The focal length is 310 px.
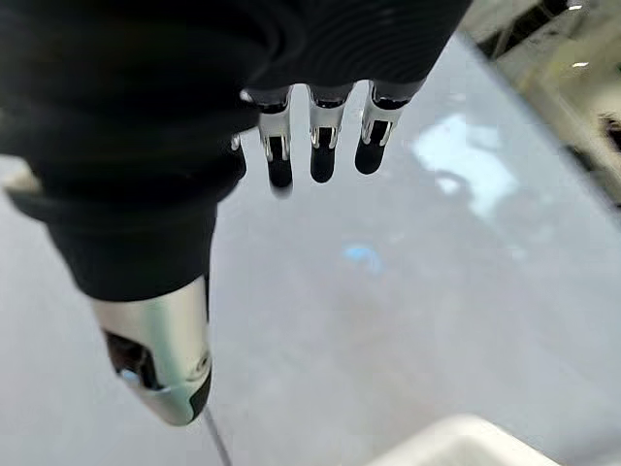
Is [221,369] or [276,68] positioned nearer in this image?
[276,68]

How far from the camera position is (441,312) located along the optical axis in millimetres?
425

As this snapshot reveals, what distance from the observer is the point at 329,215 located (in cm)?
49.3

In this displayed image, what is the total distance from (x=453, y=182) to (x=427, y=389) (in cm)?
29.5

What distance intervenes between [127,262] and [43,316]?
0.702 metres

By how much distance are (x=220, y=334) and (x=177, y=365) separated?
510 millimetres

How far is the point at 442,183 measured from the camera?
0.443 metres

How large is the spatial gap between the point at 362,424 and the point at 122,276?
48.9 cm

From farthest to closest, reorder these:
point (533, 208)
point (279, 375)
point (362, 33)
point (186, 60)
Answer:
1. point (279, 375)
2. point (533, 208)
3. point (362, 33)
4. point (186, 60)

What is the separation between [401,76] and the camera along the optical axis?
88 millimetres

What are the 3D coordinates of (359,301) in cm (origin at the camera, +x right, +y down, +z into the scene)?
(10.1, 8.6, 47.1)

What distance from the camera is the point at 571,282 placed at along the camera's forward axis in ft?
1.217

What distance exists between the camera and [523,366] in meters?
0.380

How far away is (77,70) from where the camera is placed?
3.8 cm

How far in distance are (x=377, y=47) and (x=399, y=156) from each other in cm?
42.8

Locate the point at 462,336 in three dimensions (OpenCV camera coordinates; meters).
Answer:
(0.227, 0.123, 0.412)

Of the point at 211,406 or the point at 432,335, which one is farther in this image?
the point at 211,406

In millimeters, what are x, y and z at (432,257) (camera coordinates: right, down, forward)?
(198, 17, 438)

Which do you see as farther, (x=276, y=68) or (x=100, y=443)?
(x=100, y=443)

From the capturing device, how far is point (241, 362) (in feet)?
1.766

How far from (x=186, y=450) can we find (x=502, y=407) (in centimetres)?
49.2

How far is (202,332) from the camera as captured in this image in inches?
3.13

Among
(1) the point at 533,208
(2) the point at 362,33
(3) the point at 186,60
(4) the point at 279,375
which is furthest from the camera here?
(4) the point at 279,375
